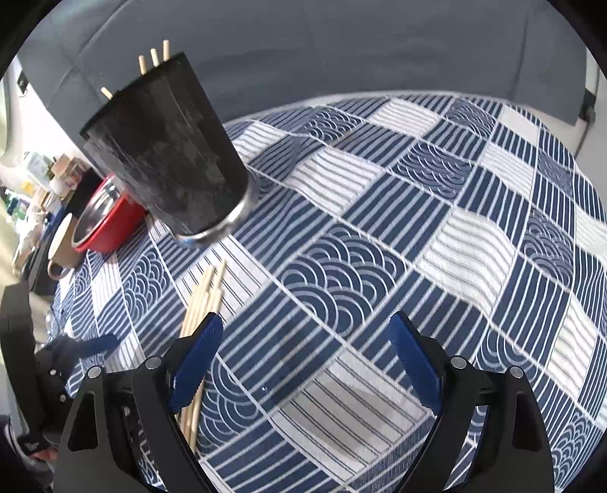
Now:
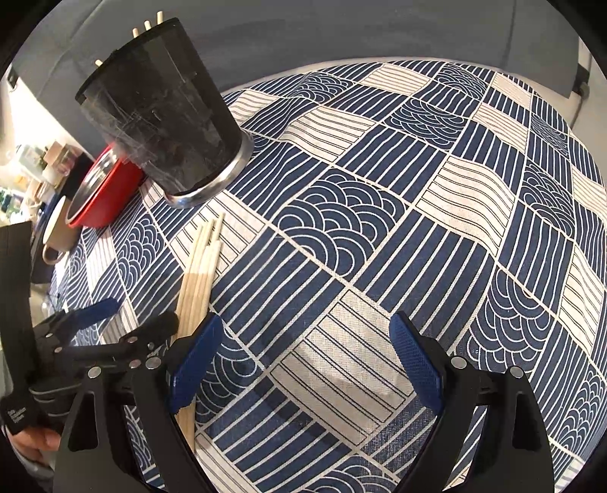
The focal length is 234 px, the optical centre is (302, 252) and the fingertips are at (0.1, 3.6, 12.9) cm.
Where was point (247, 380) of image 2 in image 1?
[248, 421]
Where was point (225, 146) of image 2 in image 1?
[231, 190]
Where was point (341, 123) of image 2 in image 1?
[348, 169]
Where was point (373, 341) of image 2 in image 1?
[366, 395]
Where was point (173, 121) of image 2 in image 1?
[179, 166]
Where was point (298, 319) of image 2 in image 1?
[298, 373]
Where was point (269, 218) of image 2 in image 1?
[273, 272]
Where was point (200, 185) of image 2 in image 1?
[206, 228]
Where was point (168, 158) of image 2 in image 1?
[174, 202]
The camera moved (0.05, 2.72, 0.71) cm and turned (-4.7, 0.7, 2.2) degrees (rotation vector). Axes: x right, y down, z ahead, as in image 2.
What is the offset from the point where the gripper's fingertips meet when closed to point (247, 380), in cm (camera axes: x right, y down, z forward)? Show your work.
Match in image 1: (248, 421)
Lens distortion: too large to triangulate
Depth ≈ 13.1 cm
Right of the camera ≈ -3.5 cm
Down from the camera ≈ 8.2 cm
Offset = (right, down, depth) - fingertips = (-3.5, 8.2, 13.1) - (0.1, 3.6, 12.9) = (-3.6, 4.6, 0.2) cm
Between the fingers? no
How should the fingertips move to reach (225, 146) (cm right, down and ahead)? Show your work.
Match in image 1: (231, 190)
Lens distortion: too large to triangulate
Depth ≈ 19.0 cm
Right of the camera ≈ -7.1 cm
Down from the camera ≈ -9.7 cm
Offset = (right, down, depth) - fingertips = (-7.1, -9.7, 19.0) - (0.1, 3.6, 12.9) = (-7.2, -13.3, 6.1) cm
Between the fingers? no
